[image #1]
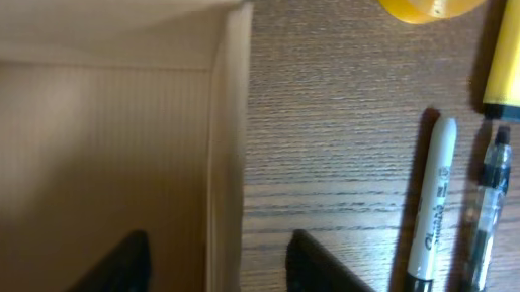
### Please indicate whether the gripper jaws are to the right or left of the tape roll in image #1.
left

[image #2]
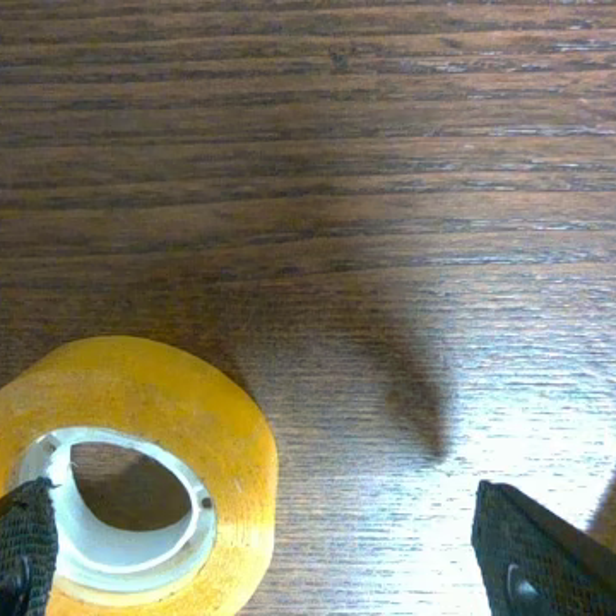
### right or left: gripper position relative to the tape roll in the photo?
right

